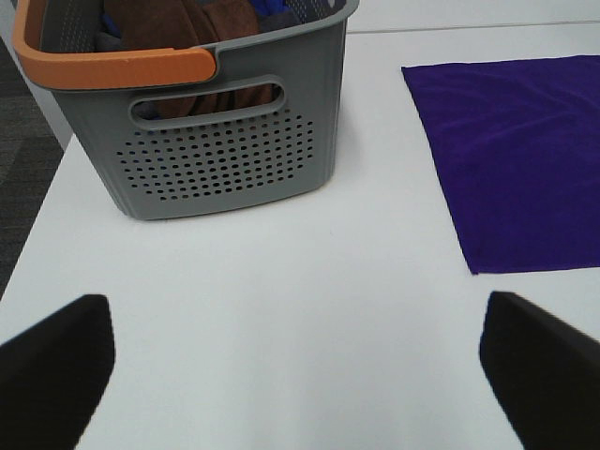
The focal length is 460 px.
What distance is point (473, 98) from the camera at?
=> ~55.6 centimeters
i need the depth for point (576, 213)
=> ~43.3 centimeters
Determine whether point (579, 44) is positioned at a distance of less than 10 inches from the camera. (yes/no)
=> No
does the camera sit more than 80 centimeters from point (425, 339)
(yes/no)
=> No
